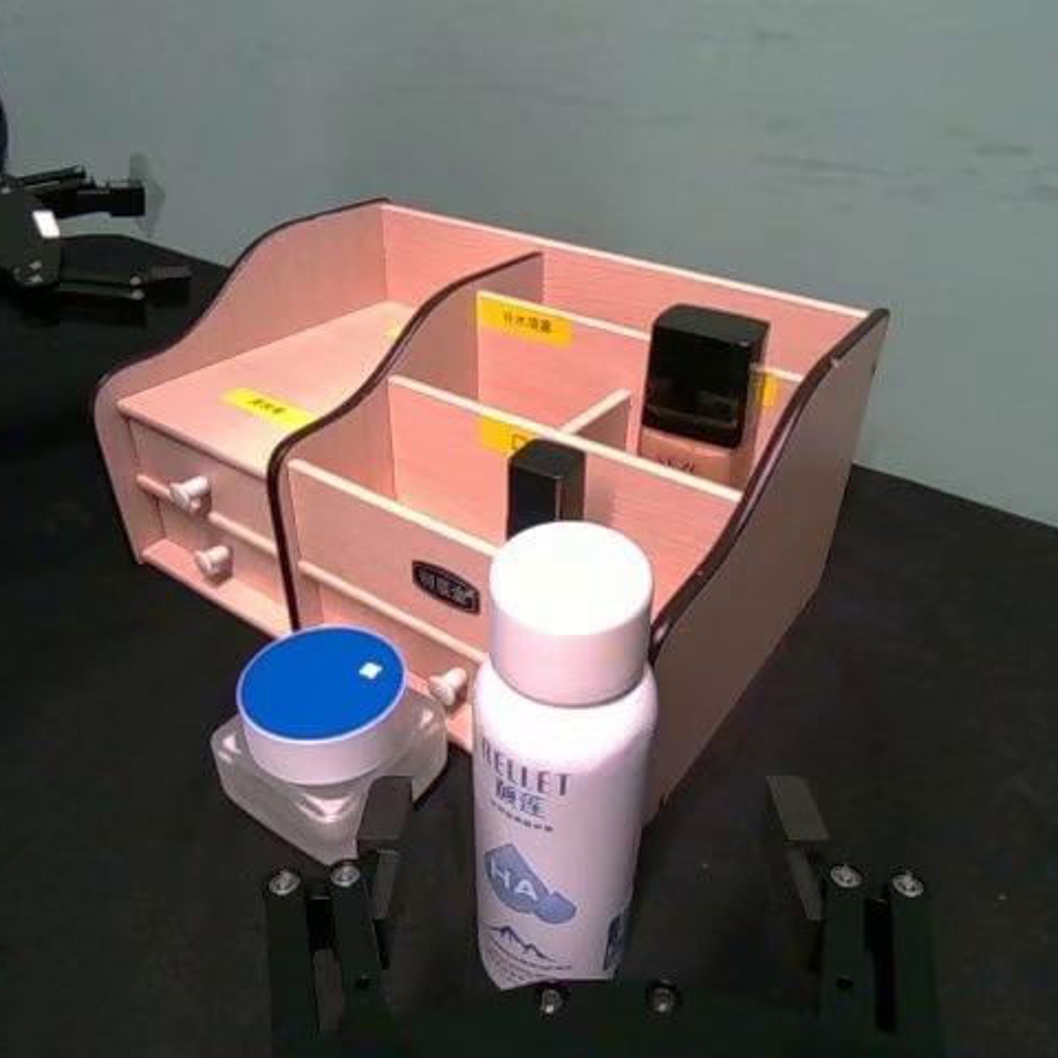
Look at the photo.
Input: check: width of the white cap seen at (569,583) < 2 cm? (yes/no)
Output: No
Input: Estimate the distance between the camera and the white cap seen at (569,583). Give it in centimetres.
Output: 18.1
